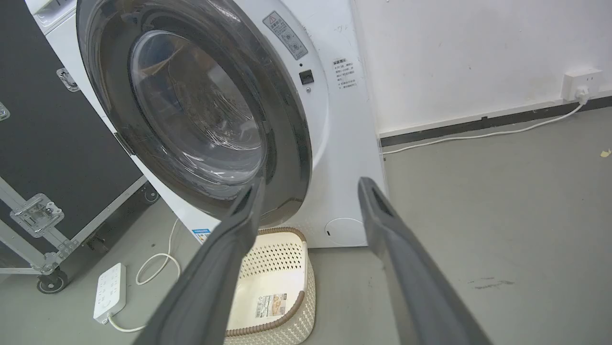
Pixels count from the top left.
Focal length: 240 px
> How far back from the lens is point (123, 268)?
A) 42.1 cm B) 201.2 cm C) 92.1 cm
C) 92.1 cm
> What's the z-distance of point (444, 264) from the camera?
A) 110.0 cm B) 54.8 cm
B) 54.8 cm
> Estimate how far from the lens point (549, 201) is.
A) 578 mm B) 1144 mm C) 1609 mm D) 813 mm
A) 578 mm
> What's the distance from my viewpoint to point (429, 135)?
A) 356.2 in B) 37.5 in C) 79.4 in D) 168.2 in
B) 37.5 in
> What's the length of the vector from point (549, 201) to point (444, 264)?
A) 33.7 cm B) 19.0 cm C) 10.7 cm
A) 33.7 cm
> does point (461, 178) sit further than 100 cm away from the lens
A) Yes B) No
B) No
